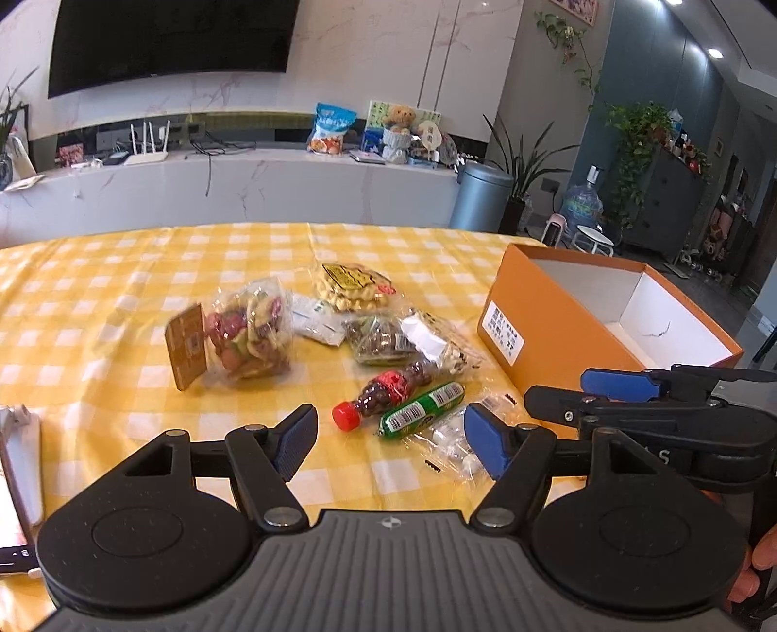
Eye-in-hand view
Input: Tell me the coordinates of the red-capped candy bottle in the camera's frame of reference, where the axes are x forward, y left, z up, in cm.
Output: (27.2, 0.0, -4.9)
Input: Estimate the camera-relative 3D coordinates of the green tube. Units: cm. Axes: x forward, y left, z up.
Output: (26.0, -1.2, -7.0)
